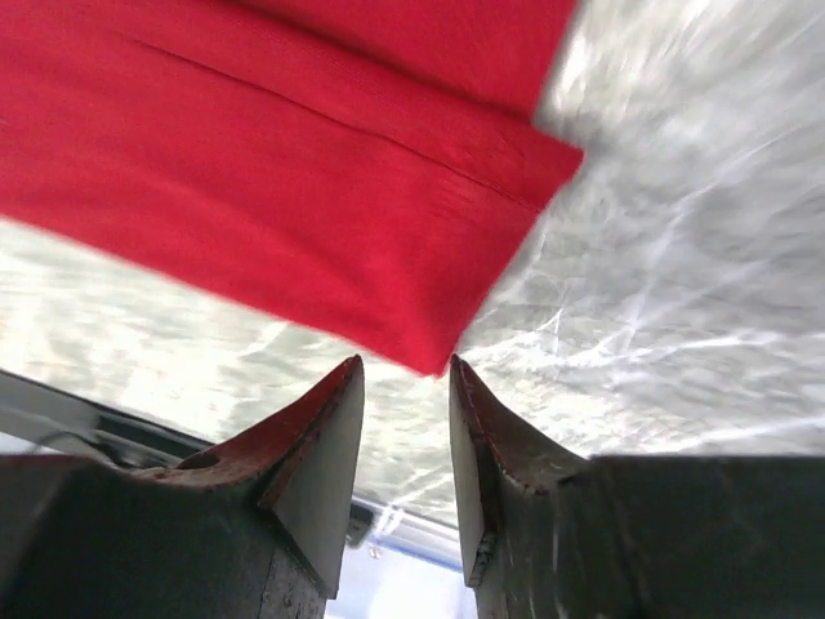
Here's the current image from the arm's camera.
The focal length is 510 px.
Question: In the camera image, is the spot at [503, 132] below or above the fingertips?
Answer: Above.

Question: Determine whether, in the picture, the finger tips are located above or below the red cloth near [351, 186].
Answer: Below.

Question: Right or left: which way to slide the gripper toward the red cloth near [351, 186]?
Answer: Left.

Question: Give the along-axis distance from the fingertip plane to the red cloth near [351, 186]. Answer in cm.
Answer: 3.7 cm.

